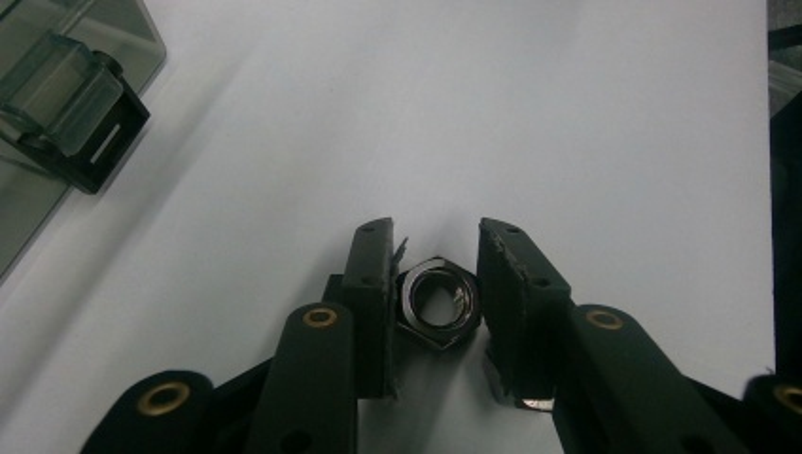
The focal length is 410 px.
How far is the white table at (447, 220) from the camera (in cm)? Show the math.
Actual size ≈ 22.2 cm
Edges: (49, 228), (768, 214)
Apparent size = √((768 − 49)² + (228 − 214)²) = 719 px
Depth = focal length × actual size ÷ apparent size = 410 × 22.2 ÷ 719 = 12.7 cm
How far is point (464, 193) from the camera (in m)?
0.127
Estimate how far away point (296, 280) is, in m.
0.110
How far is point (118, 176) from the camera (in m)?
0.113
